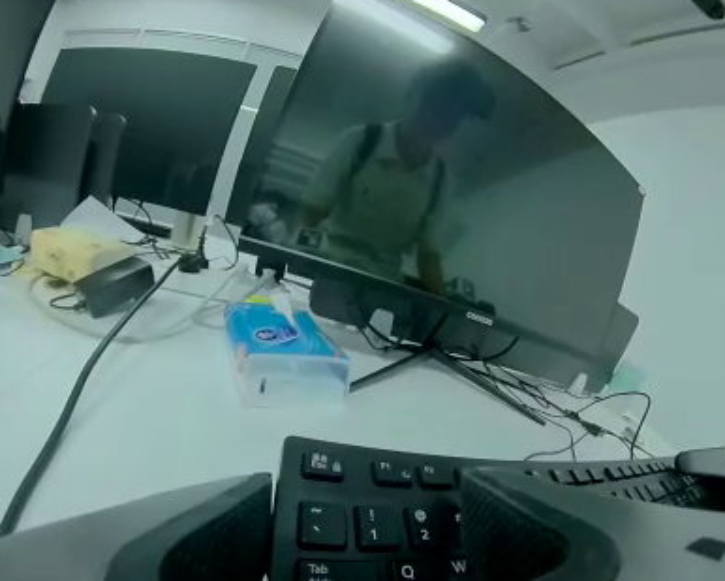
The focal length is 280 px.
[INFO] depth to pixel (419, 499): 9.0 centimetres.
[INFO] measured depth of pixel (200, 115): 52.8 centimetres.
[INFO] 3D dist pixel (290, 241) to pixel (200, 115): 49.1 centimetres.
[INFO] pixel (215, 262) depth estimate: 57.7 centimetres.
